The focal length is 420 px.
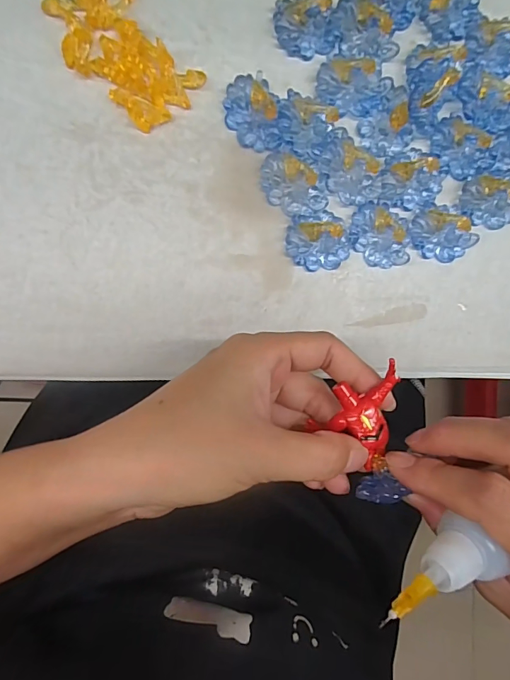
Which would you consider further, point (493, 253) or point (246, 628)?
point (493, 253)

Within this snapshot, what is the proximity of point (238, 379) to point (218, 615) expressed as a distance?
0.123 m

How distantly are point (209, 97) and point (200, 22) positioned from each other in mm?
38

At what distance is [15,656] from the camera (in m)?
0.167

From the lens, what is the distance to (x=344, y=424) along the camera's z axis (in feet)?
0.585

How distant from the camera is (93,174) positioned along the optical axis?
215mm

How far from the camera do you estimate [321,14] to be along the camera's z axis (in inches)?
8.77

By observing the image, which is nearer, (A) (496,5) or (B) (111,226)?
(B) (111,226)

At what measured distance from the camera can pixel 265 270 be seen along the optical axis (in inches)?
8.93

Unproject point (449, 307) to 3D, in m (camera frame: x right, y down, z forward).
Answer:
(0.113, -0.019, 0.241)

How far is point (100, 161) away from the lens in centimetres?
21.6

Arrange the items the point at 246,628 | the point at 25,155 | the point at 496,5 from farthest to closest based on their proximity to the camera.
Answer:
the point at 496,5, the point at 25,155, the point at 246,628

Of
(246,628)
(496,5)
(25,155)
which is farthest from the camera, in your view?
(496,5)

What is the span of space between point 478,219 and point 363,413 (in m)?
0.143

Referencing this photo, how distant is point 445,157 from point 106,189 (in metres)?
0.185

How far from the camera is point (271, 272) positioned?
22.7 cm

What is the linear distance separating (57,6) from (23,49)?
26 millimetres

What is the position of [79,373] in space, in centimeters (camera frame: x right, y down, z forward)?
(-9.0, 1.8, 21.4)

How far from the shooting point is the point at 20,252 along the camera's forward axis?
211 millimetres

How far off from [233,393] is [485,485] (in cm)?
9.3

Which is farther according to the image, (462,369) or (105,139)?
(462,369)

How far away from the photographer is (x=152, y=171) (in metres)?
0.219

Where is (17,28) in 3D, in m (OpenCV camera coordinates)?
(-0.116, -0.151, 0.213)
